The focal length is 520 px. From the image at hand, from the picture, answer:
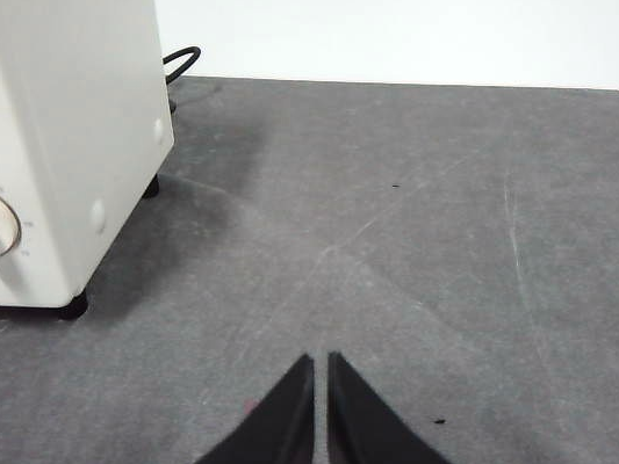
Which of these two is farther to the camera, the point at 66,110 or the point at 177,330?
the point at 177,330

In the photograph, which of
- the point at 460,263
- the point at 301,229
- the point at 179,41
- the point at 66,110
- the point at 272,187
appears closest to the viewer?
the point at 66,110

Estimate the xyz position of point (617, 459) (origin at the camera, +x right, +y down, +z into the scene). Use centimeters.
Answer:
(13.7, 10.2, 23.0)

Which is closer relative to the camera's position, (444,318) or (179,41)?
(444,318)

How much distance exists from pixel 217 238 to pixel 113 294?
0.083 meters

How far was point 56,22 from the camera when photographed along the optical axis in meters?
0.239

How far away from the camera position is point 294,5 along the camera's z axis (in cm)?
64.0

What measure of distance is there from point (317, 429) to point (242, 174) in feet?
0.873

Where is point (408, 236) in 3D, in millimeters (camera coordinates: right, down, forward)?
(72, 3, 380)

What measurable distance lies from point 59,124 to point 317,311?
16.6 centimetres

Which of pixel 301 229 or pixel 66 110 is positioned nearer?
pixel 66 110

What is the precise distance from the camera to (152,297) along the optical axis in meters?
0.316

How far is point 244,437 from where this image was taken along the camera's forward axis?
8.3 centimetres

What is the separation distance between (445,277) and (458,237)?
2.12 inches

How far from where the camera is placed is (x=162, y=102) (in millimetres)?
395

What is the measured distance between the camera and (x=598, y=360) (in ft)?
0.921

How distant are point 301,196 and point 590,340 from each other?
0.231 metres

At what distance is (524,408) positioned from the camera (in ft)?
0.829

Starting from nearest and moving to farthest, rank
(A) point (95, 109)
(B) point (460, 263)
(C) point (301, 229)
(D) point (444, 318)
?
(A) point (95, 109) < (D) point (444, 318) < (B) point (460, 263) < (C) point (301, 229)

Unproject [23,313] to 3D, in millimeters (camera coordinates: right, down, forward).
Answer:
(-162, 47, 301)

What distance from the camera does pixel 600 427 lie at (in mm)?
244

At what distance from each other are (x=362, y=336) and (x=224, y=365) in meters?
0.078

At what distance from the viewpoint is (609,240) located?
1.252 feet
